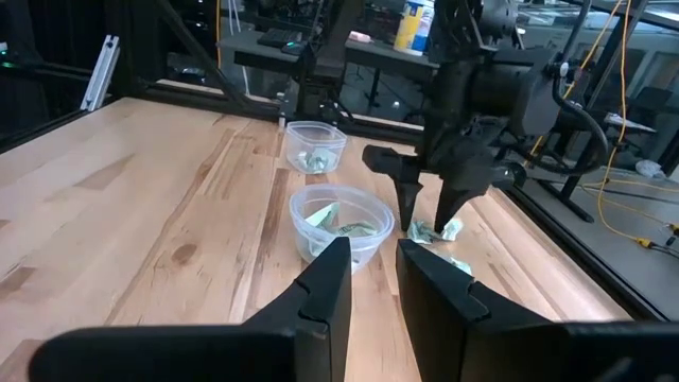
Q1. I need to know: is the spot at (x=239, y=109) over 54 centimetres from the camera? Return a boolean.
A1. True

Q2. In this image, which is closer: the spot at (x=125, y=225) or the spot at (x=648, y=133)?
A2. That's the spot at (x=125, y=225).

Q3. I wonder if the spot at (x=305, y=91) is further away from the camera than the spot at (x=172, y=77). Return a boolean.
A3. False

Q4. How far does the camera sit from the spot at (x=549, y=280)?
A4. Its depth is about 41 centimetres.

